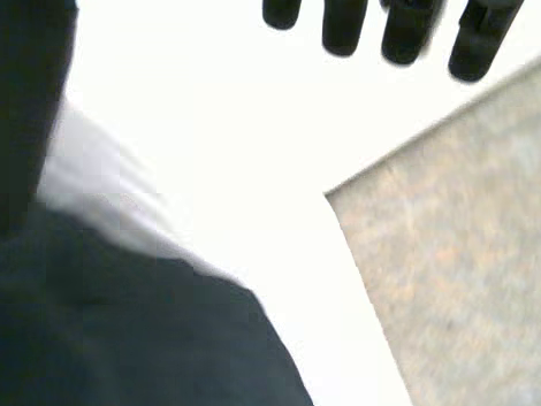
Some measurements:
Compared with the point at 427,130, is the point at 498,384 closer to the camera? (Y/N)
Answer:
Y
What's the straight distance from the point at 520,327 over to the point at 536,165?
Answer:
265 mm
Need depth of the point at 536,165 from the camera.
Answer:
719 mm
Say whether the point at 412,148 is located less than 2000 mm from the camera that shot this. (Y/N)
Answer:
Y
how far away is the point at 505,306 from the camera in this shot
Answer:
637 mm
